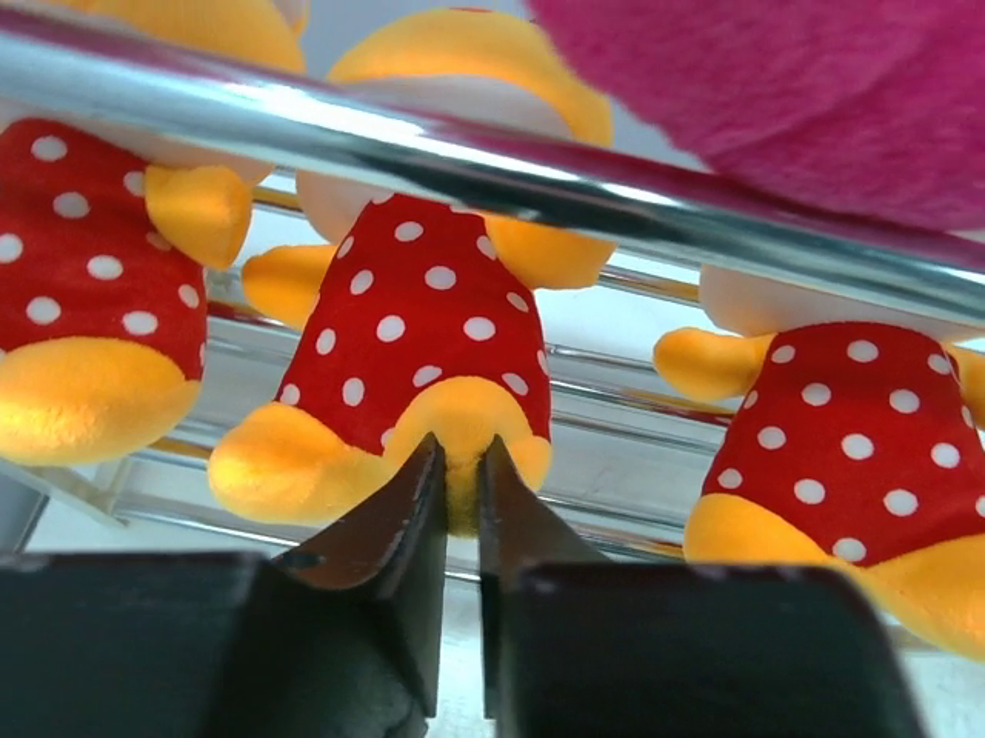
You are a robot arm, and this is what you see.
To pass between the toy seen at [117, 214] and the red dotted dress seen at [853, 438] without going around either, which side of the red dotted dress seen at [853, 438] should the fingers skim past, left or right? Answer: left
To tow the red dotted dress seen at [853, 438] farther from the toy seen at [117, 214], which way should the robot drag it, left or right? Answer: right
